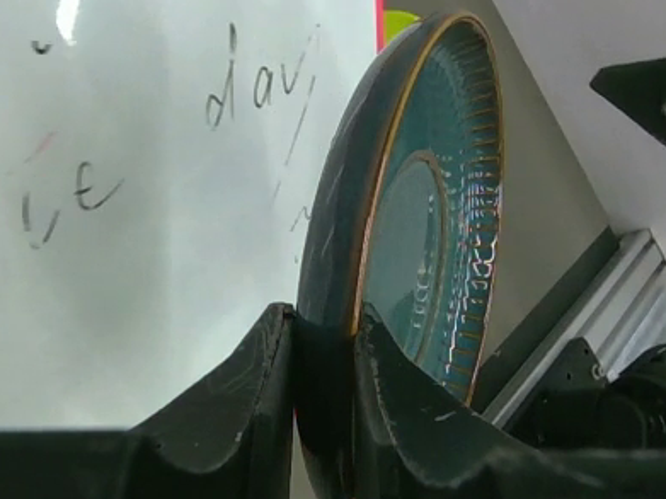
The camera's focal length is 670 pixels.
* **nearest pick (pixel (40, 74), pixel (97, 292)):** pixel (40, 74)
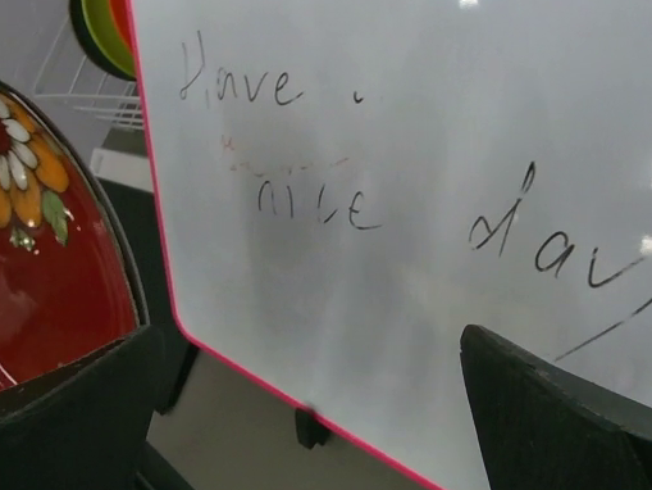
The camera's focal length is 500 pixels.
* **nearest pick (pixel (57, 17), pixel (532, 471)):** pixel (532, 471)
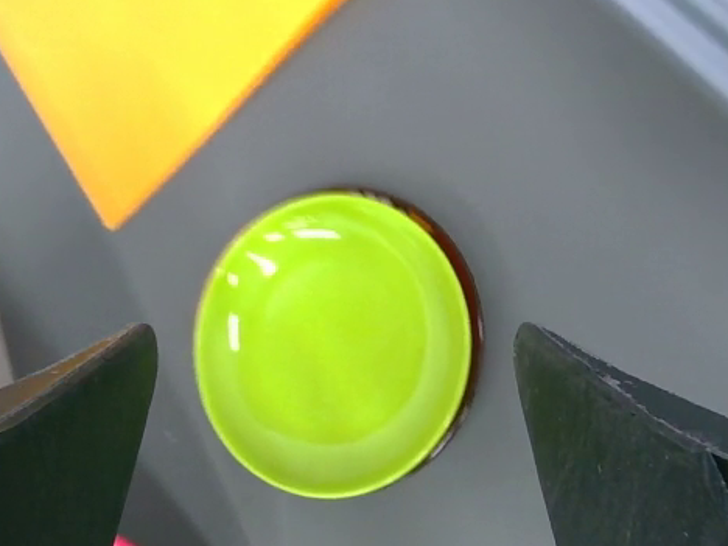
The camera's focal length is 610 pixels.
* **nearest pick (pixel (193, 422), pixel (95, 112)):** pixel (193, 422)
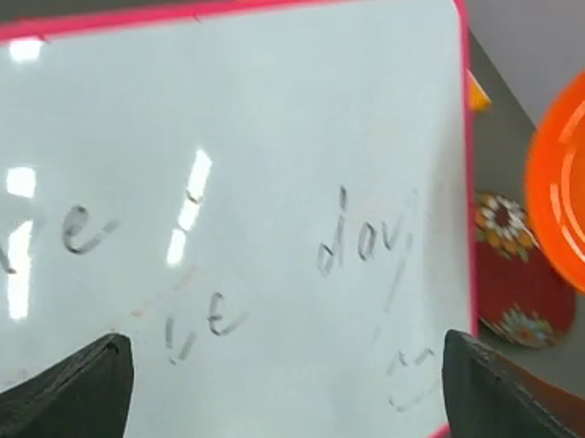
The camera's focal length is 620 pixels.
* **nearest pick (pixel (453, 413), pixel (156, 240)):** pixel (453, 413)
